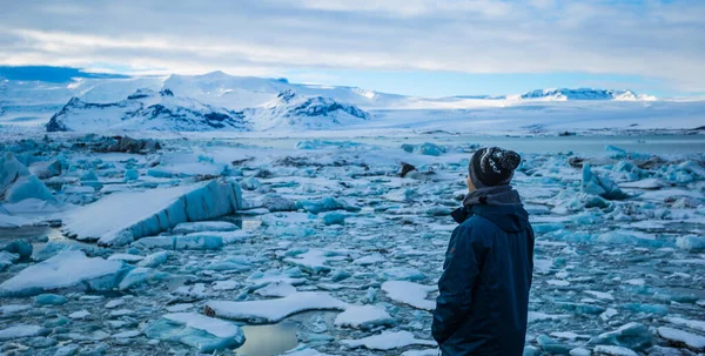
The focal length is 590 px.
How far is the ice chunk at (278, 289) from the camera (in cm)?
447.7
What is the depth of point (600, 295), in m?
4.34
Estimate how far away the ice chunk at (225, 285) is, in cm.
464.8
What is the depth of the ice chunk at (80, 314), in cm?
387.4
